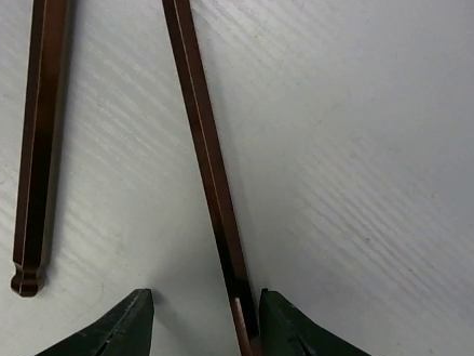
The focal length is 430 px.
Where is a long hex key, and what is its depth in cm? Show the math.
Pixel: (52, 3)
Opposite edges: (23, 137), (61, 140)
Span in pixels = √((61 - 23)² + (140 - 137)²) = 38 px
Physical span ≈ 1.2 cm
Depth = focal length × physical span / span in pixels = 430 × 1.2 / 38 = 13.6 cm
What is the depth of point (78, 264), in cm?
15.1
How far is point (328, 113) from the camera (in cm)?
13.3
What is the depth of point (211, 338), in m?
0.156
